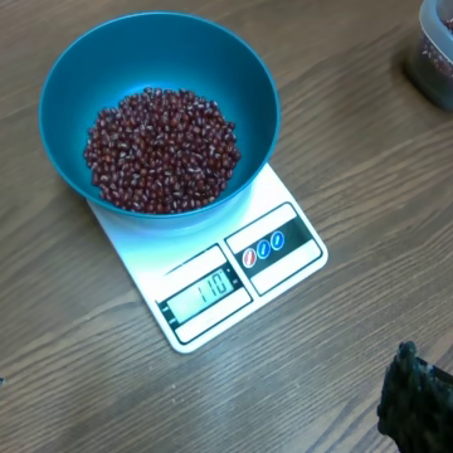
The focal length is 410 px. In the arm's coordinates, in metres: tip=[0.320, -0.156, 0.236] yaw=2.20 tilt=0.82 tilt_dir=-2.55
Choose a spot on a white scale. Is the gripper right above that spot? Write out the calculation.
White scale: pixel (214, 262)
Going straight down, the gripper lands at: (180, 379)
Offset right in the picture ≈ 0.025 m
Offset up in the picture ≈ 0.089 m
Picture right, in the arm's axes = (cos(yaw), sin(yaw)) = (cos(2.20), sin(2.20)) = (-0.589, 0.808)
Picture up, in the arm's axes = (-sin(yaw), cos(yaw)) = (-0.808, -0.589)
Move = offset right × picture right + offset up × picture up = 0.025 × (-0.589, 0.808) + 0.089 × (-0.808, -0.589) = (-0.087, -0.032) m
Goal = tip + move = (0.320, -0.156) + (-0.087, -0.032) = (0.233, -0.188) m
Length of the move = √((-0.087)² + (-0.032)²) = 0.093 m
Lined up (within 0.02 m)? 0.093 ≥ 0.02, so no
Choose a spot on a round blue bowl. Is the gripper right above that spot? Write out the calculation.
Round blue bowl: pixel (150, 49)
Going straight down, the gripper lands at: (180, 379)
Offset right in the picture ≈ -0.031 m
Offset up in the picture ≈ 0.251 m
Picture right, in the arm's axes = (cos(yaw), sin(yaw)) = (cos(2.20), sin(2.20)) = (-0.589, 0.808)
Picture up, in the arm's axes = (-sin(yaw), cos(yaw)) = (-0.808, -0.589)
Move = offset right × picture right + offset up × picture up = -0.031 × (-0.589, 0.808) + 0.251 × (-0.808, -0.589) = (-0.185, -0.173) m
Goal = tip + move = (0.320, -0.156) + (-0.185, -0.173) = (0.135, -0.329) m
Length of the move = √((-0.185)² + (-0.173)²) = 0.253 m
Lined up (within 0.02 m)? 0.253 ≥ 0.02, so no
